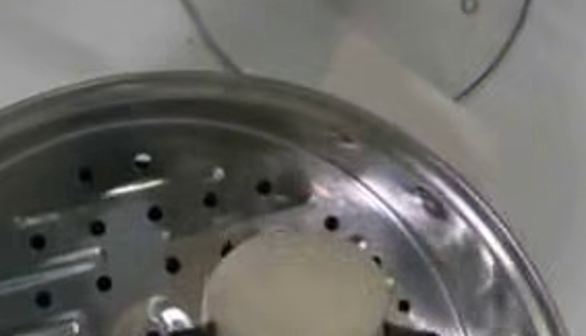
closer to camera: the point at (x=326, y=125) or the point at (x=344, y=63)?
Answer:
point at (x=326, y=125)
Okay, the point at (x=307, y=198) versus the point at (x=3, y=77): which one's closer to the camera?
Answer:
point at (x=307, y=198)
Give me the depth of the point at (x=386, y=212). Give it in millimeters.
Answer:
282
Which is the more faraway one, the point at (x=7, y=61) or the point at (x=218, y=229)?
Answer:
point at (x=7, y=61)
